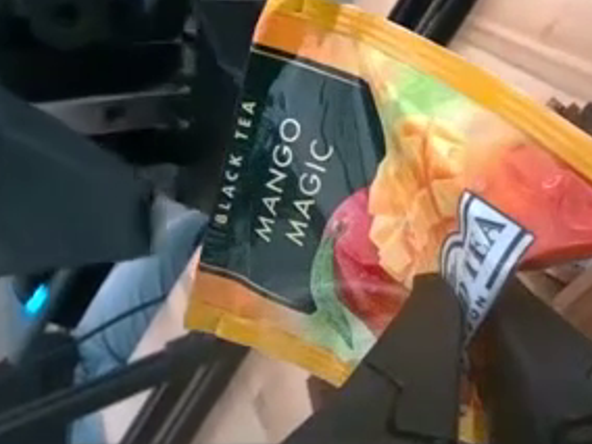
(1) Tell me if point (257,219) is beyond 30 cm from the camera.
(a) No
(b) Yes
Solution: (a) No
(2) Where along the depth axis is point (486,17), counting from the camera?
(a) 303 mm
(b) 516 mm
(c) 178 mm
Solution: (b) 516 mm
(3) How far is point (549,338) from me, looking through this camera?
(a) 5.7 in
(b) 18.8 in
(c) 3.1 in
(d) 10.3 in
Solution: (c) 3.1 in
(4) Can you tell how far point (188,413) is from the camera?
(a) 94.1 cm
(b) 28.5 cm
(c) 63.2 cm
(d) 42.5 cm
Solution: (c) 63.2 cm
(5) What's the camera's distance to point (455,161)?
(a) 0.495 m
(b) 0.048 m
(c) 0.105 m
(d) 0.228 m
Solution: (c) 0.105 m
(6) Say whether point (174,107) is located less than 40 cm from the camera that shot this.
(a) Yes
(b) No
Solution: (a) Yes
